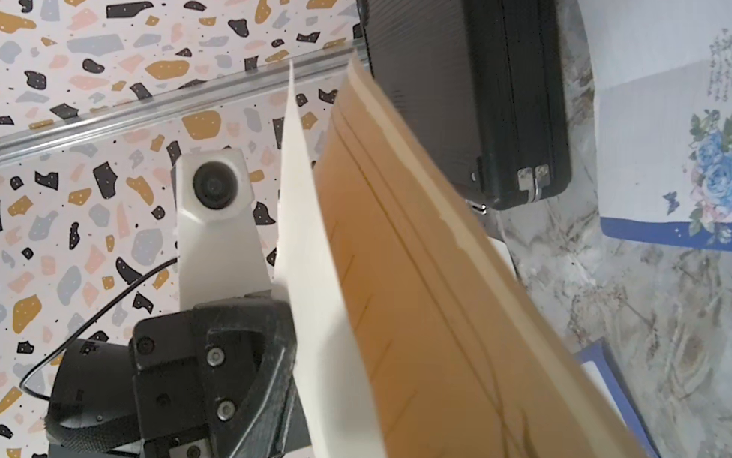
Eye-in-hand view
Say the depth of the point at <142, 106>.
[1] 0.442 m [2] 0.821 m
[2] 0.821 m
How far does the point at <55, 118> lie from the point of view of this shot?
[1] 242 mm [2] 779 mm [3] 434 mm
[2] 779 mm
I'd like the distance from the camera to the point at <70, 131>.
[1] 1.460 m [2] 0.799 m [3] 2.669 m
[2] 0.799 m
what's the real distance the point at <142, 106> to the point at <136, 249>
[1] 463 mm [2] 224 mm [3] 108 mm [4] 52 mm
[2] 224 mm
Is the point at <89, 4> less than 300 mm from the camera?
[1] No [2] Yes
[1] No
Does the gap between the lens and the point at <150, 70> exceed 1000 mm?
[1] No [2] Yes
[1] No
